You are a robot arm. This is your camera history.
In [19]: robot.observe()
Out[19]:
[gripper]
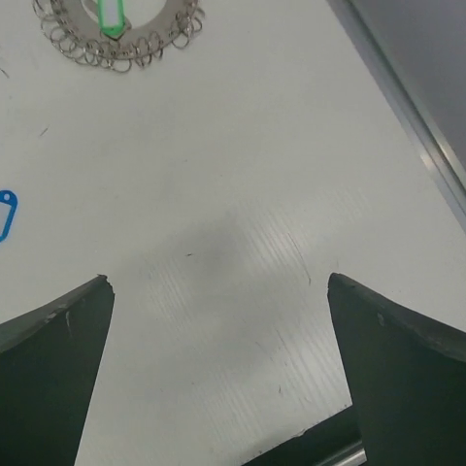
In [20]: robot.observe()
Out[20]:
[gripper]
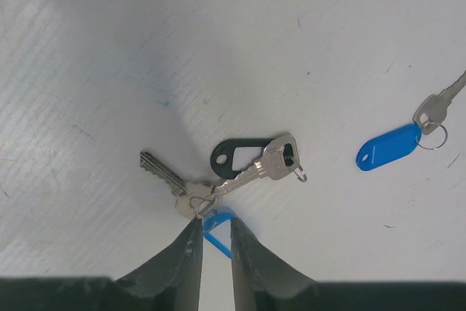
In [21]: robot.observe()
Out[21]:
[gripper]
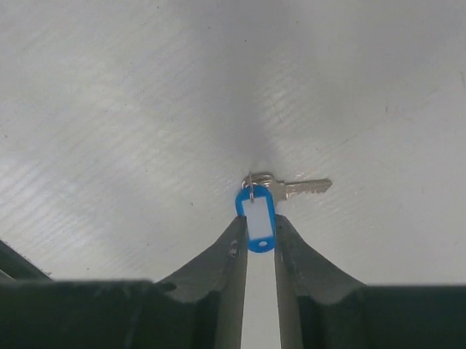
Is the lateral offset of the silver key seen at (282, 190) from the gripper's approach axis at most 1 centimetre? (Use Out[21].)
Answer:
no
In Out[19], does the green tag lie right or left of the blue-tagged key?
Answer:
right
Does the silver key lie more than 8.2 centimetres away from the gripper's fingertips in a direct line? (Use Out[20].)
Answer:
yes
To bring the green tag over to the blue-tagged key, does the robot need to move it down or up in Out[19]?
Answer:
down
